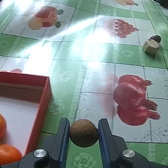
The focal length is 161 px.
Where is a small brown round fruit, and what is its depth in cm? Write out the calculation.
Location: (84, 136)
Edges: (84, 118), (84, 147)
Size in the image = 147 − 118 = 29 px
Physical size ≈ 2.1 cm
Distance from the camera = focal length × physical size ÷ size in the image = 161 × 2.1 ÷ 29 = 11.7 cm
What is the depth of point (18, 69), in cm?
26.6
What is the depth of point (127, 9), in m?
0.424
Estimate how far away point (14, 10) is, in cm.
35.7
